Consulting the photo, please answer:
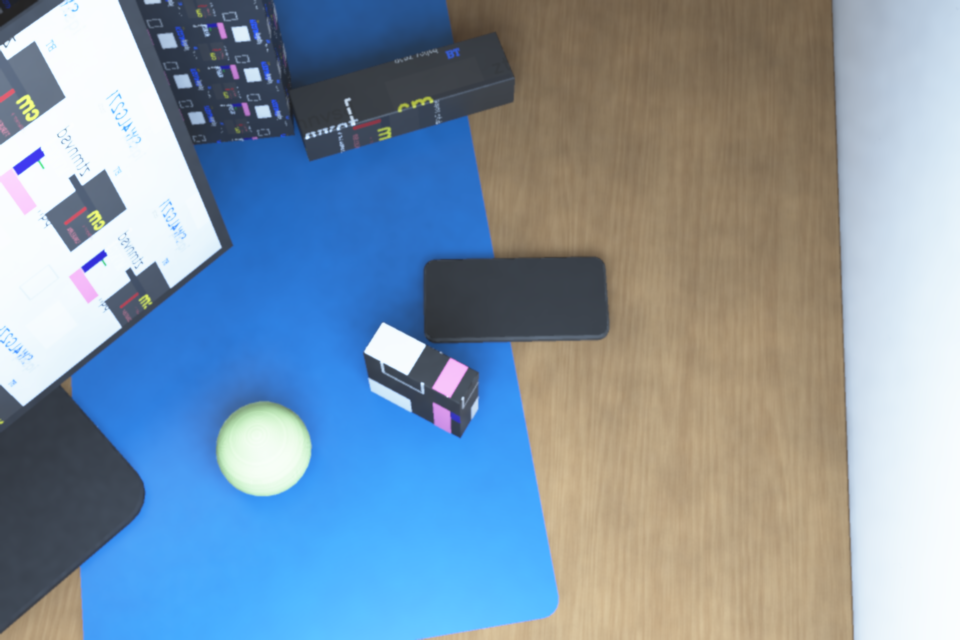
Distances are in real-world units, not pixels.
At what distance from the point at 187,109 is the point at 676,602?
1.710ft

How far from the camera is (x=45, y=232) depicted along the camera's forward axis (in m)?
0.715

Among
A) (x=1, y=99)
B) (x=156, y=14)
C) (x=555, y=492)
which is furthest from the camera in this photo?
(x=555, y=492)

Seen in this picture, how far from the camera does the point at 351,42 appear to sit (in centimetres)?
105.8

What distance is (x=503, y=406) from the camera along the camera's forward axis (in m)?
0.937

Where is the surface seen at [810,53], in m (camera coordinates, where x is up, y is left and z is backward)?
(0.225, -0.280, -1.060)

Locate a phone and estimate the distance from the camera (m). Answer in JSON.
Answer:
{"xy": [515, 300], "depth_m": 0.961}

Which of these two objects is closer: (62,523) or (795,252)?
(62,523)

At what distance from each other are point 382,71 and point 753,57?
0.314 m

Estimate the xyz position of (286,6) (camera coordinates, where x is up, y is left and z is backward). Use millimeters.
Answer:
(268, 165, -1071)

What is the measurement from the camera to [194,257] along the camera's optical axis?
2.838 ft

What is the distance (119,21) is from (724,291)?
52.3 centimetres

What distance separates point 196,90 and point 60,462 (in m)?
0.293

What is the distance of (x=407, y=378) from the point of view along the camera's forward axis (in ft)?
2.833

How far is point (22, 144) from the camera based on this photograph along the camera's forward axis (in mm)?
646

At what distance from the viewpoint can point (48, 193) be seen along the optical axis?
0.691 m

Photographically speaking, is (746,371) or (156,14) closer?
(156,14)

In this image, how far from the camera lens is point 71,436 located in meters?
0.915
